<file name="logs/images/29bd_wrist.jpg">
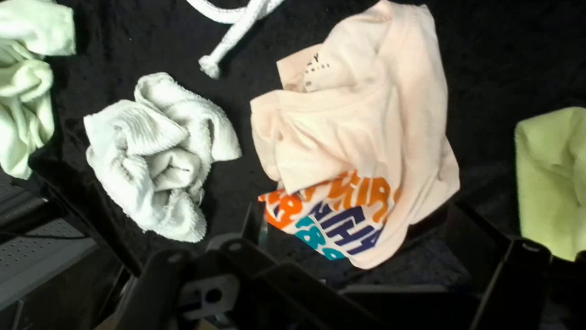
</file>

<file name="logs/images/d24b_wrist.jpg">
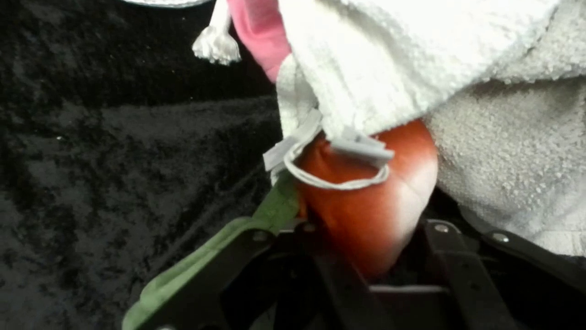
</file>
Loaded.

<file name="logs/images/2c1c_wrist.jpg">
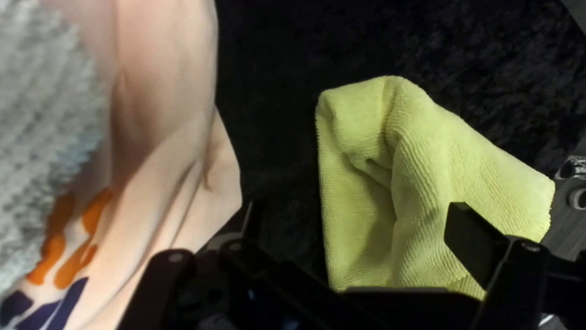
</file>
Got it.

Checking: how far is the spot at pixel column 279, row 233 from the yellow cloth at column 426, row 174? 93mm
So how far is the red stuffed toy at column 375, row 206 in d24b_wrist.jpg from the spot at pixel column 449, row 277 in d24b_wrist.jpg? 34mm
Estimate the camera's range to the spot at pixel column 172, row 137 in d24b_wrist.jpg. 197mm
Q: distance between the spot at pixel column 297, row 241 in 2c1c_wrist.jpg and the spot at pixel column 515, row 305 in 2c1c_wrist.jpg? 142mm
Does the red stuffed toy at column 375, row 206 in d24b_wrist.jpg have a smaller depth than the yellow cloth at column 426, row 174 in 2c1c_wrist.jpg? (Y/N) Y
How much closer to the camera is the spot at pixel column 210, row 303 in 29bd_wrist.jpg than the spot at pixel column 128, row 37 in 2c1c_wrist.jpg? 21mm
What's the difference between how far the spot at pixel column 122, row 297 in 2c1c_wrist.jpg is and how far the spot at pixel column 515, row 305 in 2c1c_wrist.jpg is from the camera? 81mm
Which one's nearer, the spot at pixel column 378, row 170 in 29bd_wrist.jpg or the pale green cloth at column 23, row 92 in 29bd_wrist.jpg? the spot at pixel column 378, row 170 in 29bd_wrist.jpg
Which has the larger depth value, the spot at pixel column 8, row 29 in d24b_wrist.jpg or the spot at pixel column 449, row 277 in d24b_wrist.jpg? the spot at pixel column 8, row 29 in d24b_wrist.jpg
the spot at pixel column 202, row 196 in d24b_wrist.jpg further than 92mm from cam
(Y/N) Y
